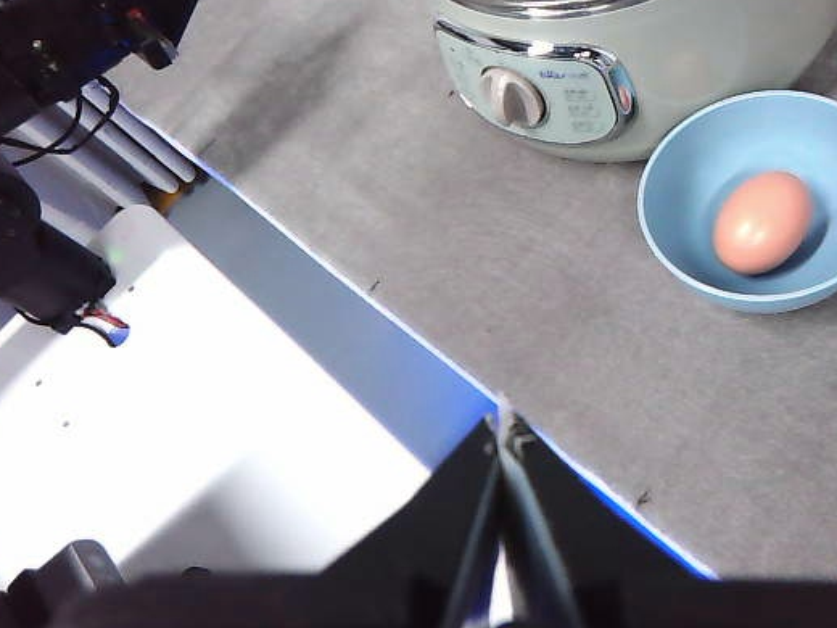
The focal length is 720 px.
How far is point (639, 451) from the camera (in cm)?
37.0
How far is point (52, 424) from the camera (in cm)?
50.4
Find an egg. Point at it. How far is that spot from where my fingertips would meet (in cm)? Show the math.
Where the fingertips would meet: at (503, 434), depth ≈ 13.4 cm
Egg: at (760, 227), depth ≈ 36.4 cm
Forward = object depth - fingertip depth = 36.4 - 13.4 = 23.0 cm
Right of the fingertips ≈ 12.8 cm
Down from the fingertips ≈ -5.9 cm
Straight-line distance = √(forward² + right² + down²) = √(23.0² + 12.8² + (-5.9)²) = 27.0 cm
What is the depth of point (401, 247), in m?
0.475
